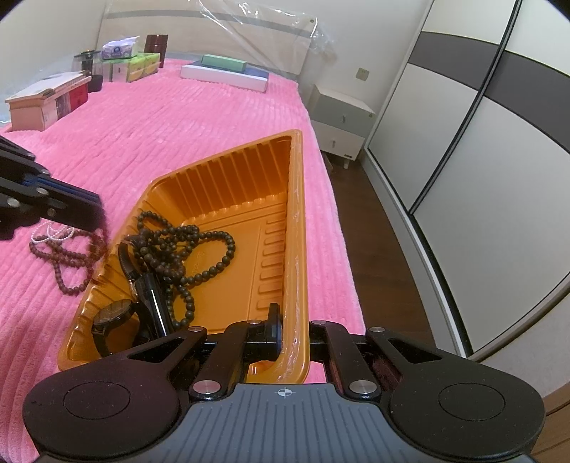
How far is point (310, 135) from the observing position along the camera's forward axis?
2.271 feet

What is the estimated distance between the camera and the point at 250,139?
0.569 m

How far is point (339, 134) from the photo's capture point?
165.8 centimetres

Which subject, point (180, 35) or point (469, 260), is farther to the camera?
point (180, 35)

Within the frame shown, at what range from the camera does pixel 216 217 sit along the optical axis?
32.6 centimetres

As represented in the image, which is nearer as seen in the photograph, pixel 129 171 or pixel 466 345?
pixel 129 171

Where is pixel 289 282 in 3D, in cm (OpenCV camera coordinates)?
(0.2, 1.9, 13.8)

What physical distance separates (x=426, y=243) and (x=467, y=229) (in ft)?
0.940

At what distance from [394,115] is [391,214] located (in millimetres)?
758

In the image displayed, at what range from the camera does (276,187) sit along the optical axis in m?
0.313

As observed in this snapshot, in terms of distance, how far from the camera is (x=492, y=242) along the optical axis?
0.836 meters

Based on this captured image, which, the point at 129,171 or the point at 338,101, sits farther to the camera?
the point at 338,101

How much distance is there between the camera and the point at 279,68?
152.8cm

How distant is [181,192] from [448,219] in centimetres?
120.9

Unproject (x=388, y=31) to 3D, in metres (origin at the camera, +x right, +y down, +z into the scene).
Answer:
(0.742, -1.552, 1.348)

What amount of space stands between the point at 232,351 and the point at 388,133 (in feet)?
6.485

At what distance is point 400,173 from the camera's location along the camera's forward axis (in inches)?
60.08
